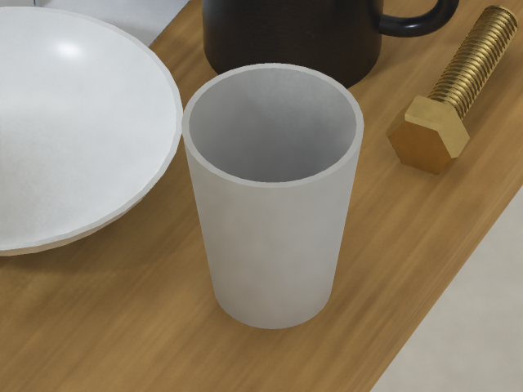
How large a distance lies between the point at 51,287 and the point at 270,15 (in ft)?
0.534

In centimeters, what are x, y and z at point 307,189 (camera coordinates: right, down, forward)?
(1.8, -0.3, 81.8)

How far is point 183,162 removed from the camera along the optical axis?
37.83 inches

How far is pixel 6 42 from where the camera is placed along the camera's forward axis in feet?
3.240

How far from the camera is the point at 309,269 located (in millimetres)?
862

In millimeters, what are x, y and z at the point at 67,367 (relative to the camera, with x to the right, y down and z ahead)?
(-81, 72, 874)

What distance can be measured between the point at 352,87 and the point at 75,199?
0.150m

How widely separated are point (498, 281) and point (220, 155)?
49.92 inches

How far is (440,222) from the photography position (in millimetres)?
933

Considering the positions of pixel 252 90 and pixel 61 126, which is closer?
pixel 252 90

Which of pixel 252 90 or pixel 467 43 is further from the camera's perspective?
pixel 467 43

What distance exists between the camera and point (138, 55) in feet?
3.171

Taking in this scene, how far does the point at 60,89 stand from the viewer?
98.2 centimetres

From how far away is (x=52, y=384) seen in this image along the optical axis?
2.847 ft

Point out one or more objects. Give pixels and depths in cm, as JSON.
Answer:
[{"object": "bolt", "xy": [443, 112], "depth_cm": 93.8}]

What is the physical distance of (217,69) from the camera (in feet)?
3.284

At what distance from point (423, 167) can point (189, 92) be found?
0.401 ft
